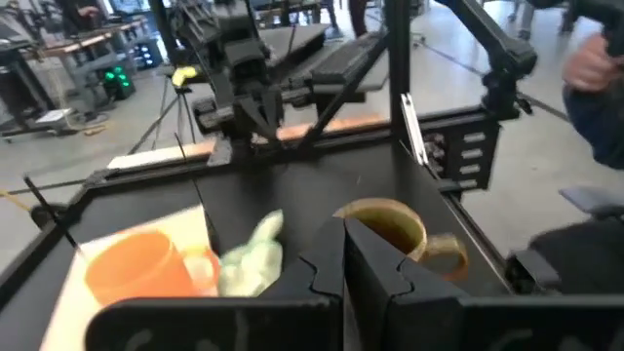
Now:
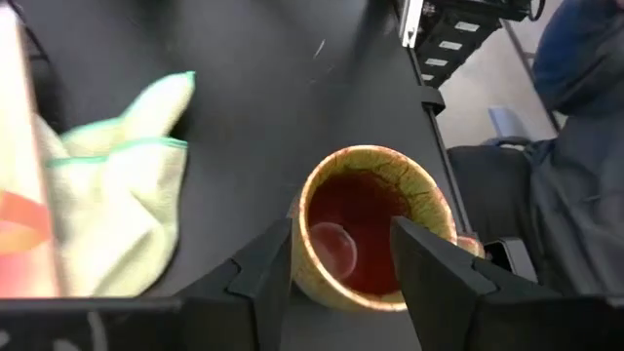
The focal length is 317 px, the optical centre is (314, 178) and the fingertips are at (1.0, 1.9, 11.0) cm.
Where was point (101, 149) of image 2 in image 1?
[239, 257]
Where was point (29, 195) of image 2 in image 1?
[209, 275]
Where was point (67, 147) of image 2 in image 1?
[223, 260]
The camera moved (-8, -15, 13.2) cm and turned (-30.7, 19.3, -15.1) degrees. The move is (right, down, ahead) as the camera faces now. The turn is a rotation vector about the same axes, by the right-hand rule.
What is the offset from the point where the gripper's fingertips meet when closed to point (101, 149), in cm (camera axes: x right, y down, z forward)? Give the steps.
Same point in image 1: (239, 257)
Lens distortion: small
With the camera's turn undone = (239, 257) rotated by (30.7, -19.3, 15.1) degrees = (107, 38)
Parallax in y = 38 - 149 = -111 px
Pixels from centre = 38 - 178 = -140 px
Depth = (focal length * move down - pixels from centre * move ahead) / parallax = (317 * (-15) - (-140) * 13.2) / (-111) = (-4755 - (-1848)) / (-111) = -2907 / (-111) = 26.2 cm
Right of the camera: about -17.8 cm
Down from the camera: about -2.4 cm
From the fingertips = (right, down, depth) - fingertips = (-17.8, -2.4, 26.2) - (1.0, 1.9, 11.0) = (-18.8, -4.3, 15.2) cm
Between the fingers? no
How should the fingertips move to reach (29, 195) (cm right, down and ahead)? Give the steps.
Same point in image 1: (209, 275)
Lens distortion: small
With the camera's turn undone = (209, 275) rotated by (30.7, -19.3, 15.1) degrees = (64, 48)
Parallax in y = 48 - 195 = -147 px
Pixels from centre = 48 - 178 = -130 px
Depth = (focal length * move down - pixels from centre * move ahead) / parallax = (317 * (-15) - (-130) * 13.2) / (-147) = (-4755 - (-1716)) / (-147) = -3039 / (-147) = 20.7 cm
Right of the camera: about -18.8 cm
Down from the camera: about 1.1 cm
From the fingertips = (right, down, depth) - fingertips = (-18.8, 1.1, 20.7) - (1.0, 1.9, 11.0) = (-19.8, -0.8, 9.7) cm
Between the fingers? no
